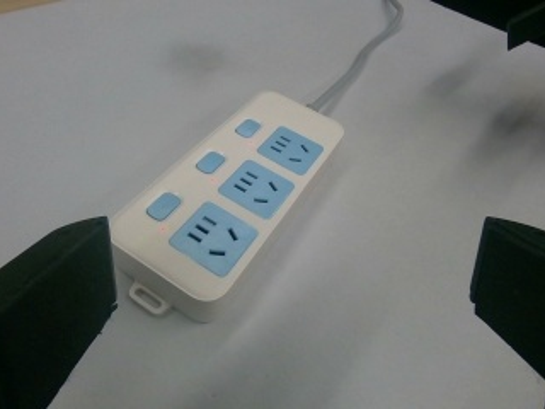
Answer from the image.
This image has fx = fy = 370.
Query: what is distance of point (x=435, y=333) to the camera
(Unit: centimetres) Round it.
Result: approximately 21 cm
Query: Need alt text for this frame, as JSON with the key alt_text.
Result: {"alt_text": "A power strip with its cord lying on a pale surface, with dark gripper parts at the edges of the view."}
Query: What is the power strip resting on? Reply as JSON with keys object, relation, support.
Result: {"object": "power strip", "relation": "on", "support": "table"}
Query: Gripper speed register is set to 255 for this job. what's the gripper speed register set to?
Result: It's set to 255.
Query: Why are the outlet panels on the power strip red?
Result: They aren't red, the outlet panels are light blue.
